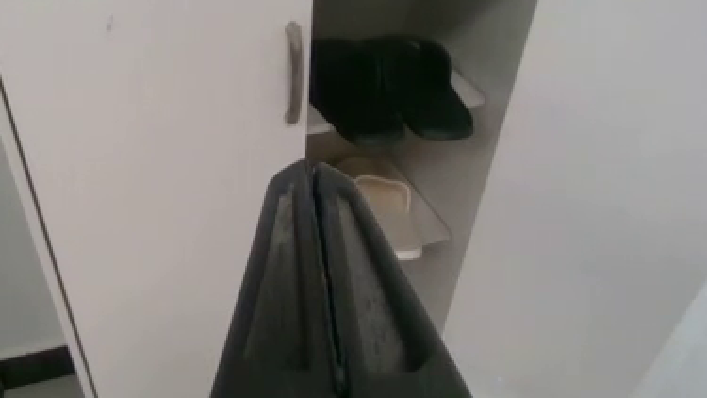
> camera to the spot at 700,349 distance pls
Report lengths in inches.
About 47.1 inches.
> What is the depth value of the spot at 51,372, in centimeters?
About 96.1 centimeters.
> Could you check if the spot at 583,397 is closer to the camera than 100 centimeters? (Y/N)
Y.
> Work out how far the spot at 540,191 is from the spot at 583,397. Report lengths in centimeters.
About 34.2 centimeters.
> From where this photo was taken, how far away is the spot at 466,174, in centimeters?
About 73.5 centimeters.
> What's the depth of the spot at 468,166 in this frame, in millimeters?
About 728 millimeters.
